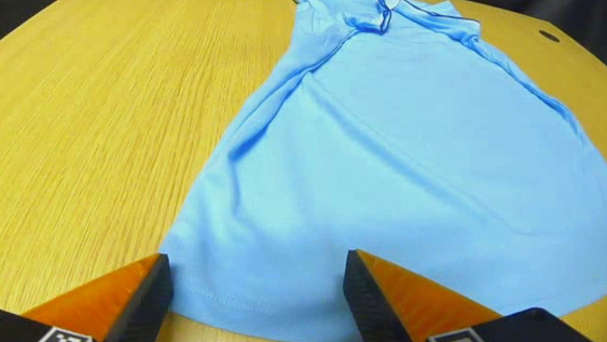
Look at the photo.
Of the surface at x=313, y=123 and the surface at x=430, y=230, the camera is closer to the surface at x=430, y=230.
The direct distance between the surface at x=63, y=136 and the surface at x=430, y=230 works out to 10.5 in.
Comparing how far the shirt seen at x=403, y=179 and the surface at x=358, y=234 are from the camera, the farther is the shirt seen at x=403, y=179.
